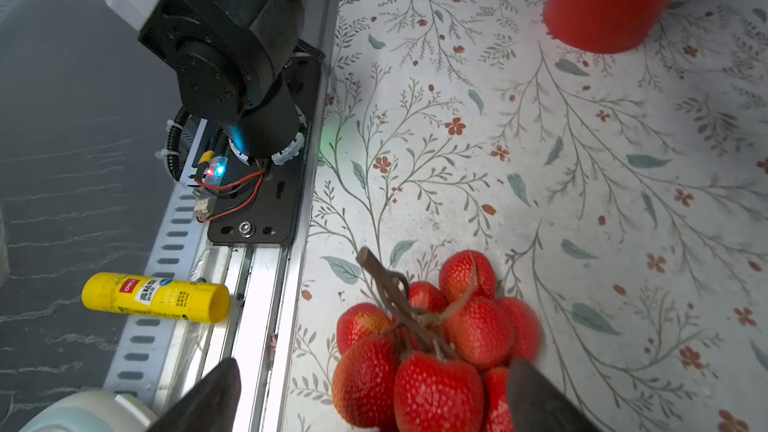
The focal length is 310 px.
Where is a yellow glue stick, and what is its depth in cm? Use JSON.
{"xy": [157, 297], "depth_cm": 21.4}
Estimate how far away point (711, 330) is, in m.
0.205
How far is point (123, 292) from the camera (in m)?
0.217
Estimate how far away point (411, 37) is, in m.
0.351
